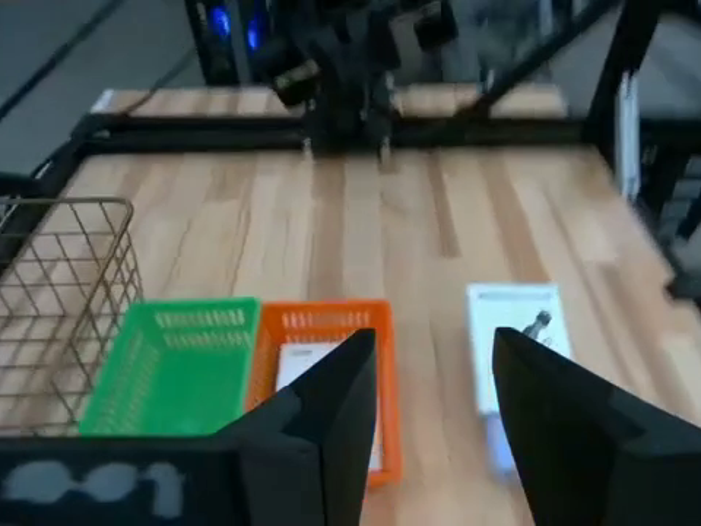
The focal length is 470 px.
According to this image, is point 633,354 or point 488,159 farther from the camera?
point 488,159

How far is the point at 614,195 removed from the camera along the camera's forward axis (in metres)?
0.62

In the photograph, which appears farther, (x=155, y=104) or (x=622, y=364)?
(x=155, y=104)

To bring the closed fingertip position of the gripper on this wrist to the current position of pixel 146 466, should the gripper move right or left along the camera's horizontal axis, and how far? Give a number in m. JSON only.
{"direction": "left", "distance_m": 0.036}

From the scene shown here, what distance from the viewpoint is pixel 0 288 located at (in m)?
0.52

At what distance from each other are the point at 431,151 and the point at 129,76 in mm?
2832

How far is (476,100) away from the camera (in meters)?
0.68

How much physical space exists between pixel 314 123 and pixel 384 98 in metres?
0.11

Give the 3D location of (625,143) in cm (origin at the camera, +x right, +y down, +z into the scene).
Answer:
(38.8, -16.8, 63.0)

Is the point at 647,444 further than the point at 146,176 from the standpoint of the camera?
No

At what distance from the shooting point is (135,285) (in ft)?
1.62

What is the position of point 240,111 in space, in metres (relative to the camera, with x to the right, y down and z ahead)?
(-0.173, -0.240, 0.774)

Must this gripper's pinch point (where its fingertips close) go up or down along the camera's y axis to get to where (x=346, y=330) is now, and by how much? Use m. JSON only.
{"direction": "down", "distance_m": 0.041}

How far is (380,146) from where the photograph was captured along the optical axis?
2.257ft

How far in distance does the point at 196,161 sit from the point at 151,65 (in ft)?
9.21

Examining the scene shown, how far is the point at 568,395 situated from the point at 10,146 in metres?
2.93

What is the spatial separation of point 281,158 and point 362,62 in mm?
275

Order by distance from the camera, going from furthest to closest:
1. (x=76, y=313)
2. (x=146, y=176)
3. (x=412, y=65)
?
(x=146, y=176), (x=76, y=313), (x=412, y=65)

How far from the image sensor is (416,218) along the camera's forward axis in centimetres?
59.0

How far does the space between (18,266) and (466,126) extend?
59.6 cm

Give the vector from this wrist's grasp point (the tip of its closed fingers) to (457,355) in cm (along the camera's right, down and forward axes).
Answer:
(8.2, 6.9, 33.7)

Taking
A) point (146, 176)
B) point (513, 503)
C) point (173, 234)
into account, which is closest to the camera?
point (513, 503)

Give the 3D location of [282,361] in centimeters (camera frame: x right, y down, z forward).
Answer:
(-5.7, 8.4, 41.1)

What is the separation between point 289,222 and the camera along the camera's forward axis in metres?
0.59

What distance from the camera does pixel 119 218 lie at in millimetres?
601

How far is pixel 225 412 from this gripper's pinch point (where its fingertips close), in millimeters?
346

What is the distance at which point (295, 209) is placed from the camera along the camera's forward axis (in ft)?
1.99
